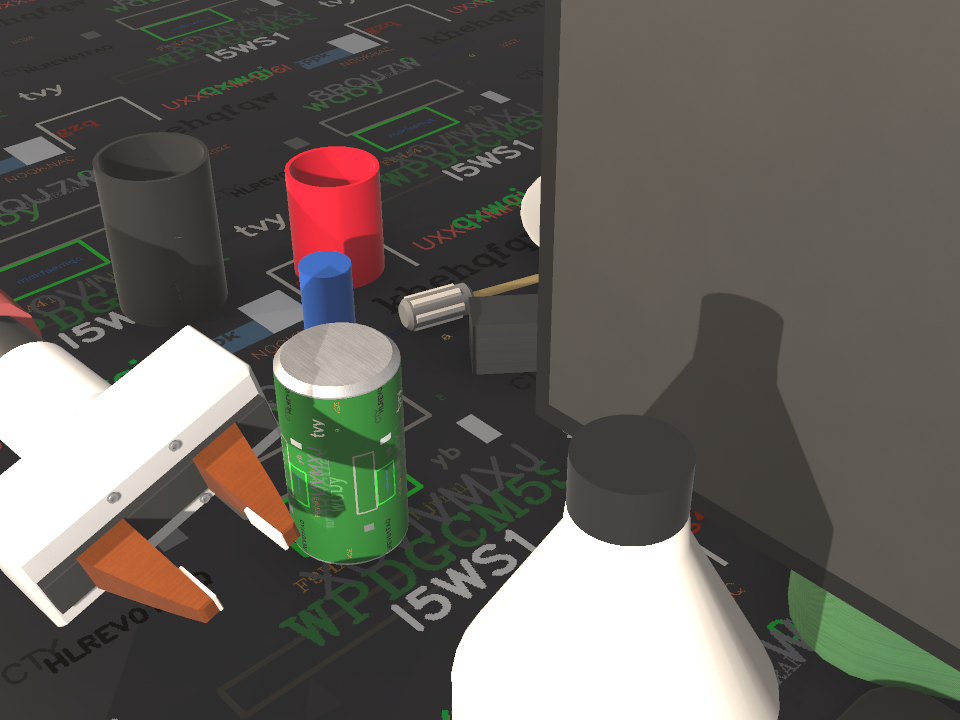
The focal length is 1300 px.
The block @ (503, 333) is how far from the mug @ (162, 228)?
23.9 cm.
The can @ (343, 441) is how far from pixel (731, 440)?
21.9 cm.
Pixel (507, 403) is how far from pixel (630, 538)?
53.8 cm.
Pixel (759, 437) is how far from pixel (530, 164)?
63.6 cm.
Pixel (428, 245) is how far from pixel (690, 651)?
71.4 cm.
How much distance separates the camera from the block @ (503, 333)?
84.9 cm.
